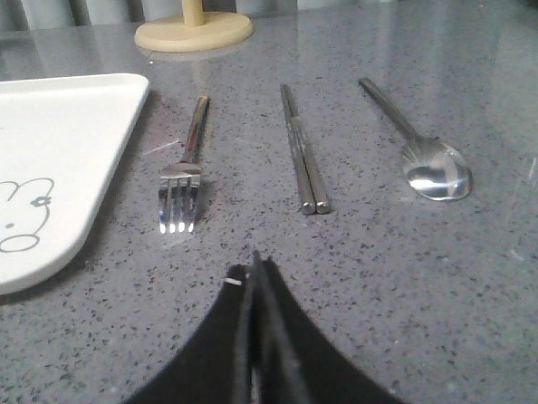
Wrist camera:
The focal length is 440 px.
forward reach from the fingertips to the four-tined fork @ (185, 170)	5.5 inches
the smooth cream tray @ (41, 124) from gripper fingertips	12.0 inches
the paired straight chopsticks @ (302, 154) lateral offset from jaws	1.3 inches right
the oval-bowled spoon @ (418, 149) fingertip range	7.6 inches
the four-tined fork @ (185, 170) L-R distance from jaws	1.5 inches left
